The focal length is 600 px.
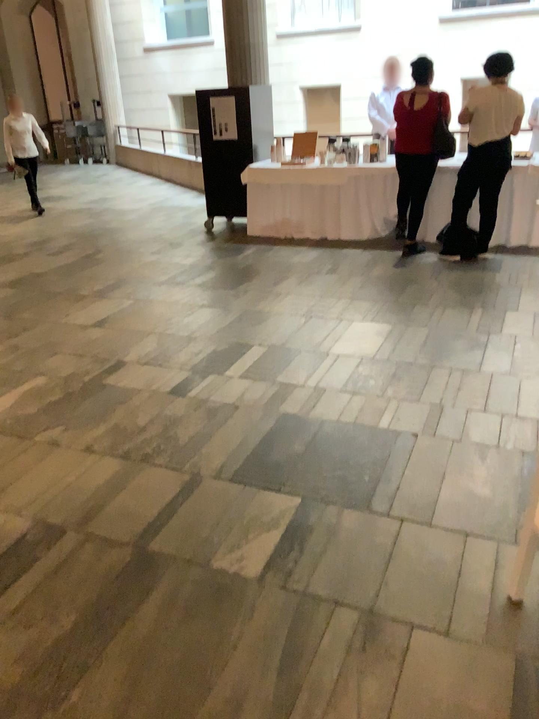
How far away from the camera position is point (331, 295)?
4.67m

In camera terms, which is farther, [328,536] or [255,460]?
[255,460]

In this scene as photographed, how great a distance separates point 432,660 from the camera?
1651 mm

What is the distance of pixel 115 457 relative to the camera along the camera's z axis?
105 inches

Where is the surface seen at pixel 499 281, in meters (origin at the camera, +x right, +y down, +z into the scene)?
(1.84, -0.61, 4.79)

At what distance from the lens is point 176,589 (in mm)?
1940

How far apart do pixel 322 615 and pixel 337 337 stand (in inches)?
88.7

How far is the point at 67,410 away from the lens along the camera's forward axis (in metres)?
3.10

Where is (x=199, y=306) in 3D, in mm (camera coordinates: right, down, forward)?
(-544, -391, 4559)

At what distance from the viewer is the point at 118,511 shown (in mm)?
2324

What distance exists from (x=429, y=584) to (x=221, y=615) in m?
0.66

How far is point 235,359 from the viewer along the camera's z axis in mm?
3609

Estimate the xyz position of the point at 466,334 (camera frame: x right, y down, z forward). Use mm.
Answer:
(1235, -146, 3779)

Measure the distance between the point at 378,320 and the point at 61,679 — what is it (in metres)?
3.00

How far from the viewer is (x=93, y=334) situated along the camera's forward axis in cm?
410

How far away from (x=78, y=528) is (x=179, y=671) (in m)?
0.78

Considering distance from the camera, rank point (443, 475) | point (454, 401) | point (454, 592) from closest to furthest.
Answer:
1. point (454, 592)
2. point (443, 475)
3. point (454, 401)

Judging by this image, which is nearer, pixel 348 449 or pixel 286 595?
pixel 286 595

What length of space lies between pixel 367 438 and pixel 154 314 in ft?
7.39

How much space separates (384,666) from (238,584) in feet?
1.73

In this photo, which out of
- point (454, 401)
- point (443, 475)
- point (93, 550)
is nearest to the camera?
point (93, 550)

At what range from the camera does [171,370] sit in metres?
3.50

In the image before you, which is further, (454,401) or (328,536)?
(454,401)
